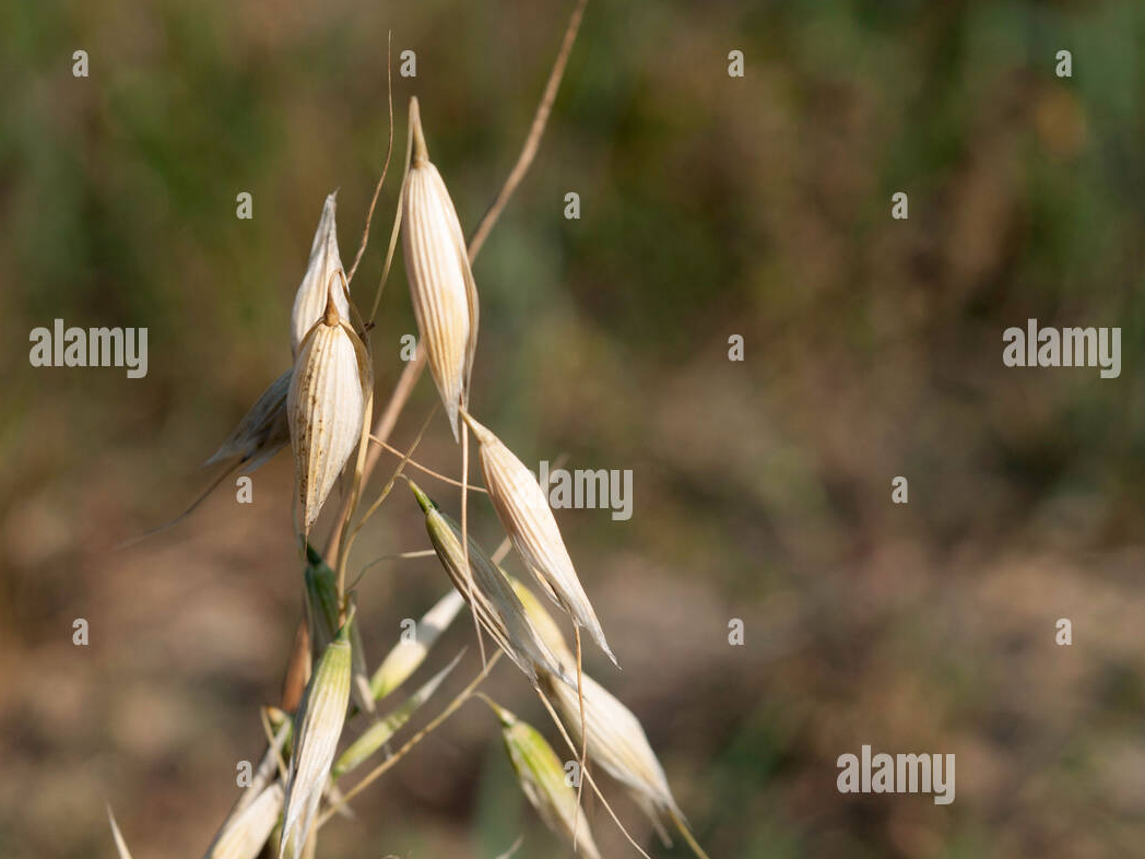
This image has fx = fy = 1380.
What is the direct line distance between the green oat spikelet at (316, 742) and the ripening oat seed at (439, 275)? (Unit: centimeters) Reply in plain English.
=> The distance is about 3.3 centimeters.
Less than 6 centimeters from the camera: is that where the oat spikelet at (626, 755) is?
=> no
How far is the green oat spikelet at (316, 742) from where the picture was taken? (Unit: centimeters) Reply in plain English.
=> It's 9.4 centimeters away.
